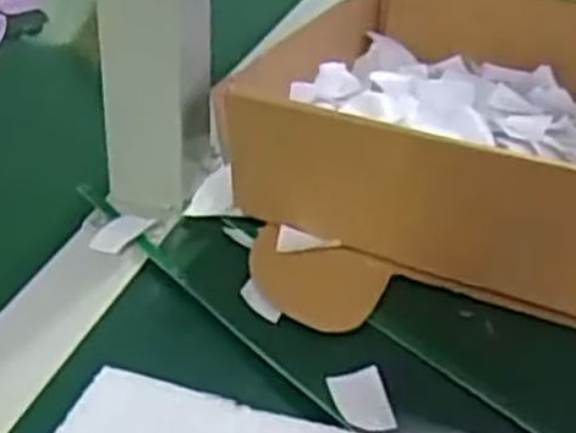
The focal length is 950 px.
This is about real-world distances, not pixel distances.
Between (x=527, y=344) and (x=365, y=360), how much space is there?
0.239ft

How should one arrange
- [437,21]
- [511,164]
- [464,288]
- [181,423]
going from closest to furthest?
[181,423]
[511,164]
[464,288]
[437,21]

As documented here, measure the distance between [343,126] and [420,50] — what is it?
20.9 cm

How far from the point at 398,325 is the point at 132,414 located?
12.3 centimetres

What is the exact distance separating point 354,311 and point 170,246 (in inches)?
3.80

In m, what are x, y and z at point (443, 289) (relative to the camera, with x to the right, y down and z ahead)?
(0.069, 0.032, 0.425)

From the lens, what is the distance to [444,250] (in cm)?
41.7

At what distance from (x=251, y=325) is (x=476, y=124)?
19.4 centimetres

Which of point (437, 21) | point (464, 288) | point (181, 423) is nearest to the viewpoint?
point (181, 423)

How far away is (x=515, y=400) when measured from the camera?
1.206 feet

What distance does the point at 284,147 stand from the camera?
40.7cm

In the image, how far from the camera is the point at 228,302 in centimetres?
40.6

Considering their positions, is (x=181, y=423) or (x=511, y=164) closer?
(x=181, y=423)

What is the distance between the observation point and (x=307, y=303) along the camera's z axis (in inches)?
15.99

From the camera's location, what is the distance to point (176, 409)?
0.342 m

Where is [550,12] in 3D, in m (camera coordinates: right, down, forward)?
(0.153, -0.118, 0.552)

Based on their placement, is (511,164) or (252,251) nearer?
(511,164)

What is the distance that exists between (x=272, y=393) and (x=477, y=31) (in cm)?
30.7

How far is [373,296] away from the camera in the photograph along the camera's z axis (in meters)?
0.416

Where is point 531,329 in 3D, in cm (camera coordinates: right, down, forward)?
(10.4, 4.8, 40.9)

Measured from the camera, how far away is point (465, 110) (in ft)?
1.713

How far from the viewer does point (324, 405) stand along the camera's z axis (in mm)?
354

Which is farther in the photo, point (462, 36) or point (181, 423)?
point (462, 36)
